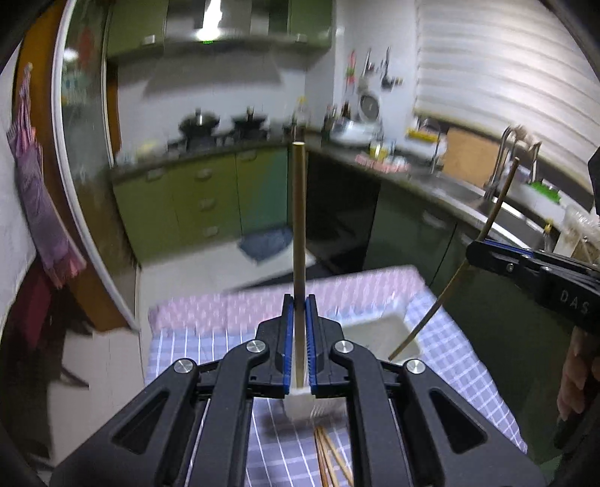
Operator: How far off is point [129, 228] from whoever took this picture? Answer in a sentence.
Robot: Measured from the camera, point [129, 228] is 4.3 feet away.
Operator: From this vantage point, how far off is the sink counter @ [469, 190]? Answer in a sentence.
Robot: In this image, the depth of the sink counter @ [469, 190] is roughly 2.9 feet.
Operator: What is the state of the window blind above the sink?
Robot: Lowered.
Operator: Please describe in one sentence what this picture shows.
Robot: A black gripper holds a thin wooden stick upright above a cloth-covered table in a kitchen with green cabinets.
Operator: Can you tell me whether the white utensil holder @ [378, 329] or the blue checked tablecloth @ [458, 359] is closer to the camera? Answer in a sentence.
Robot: Of the white utensil holder @ [378, 329] and the blue checked tablecloth @ [458, 359], nearest the camera position is the white utensil holder.
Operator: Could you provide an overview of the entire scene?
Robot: The scene is a kitchen with green cabinets, a dark counter, a sink, and pots on the stove. In the foreground, a table covered with a checked cloth holds a white container and several thin sticks. A black gripper grasps one stick, while a second device at the right holds another.
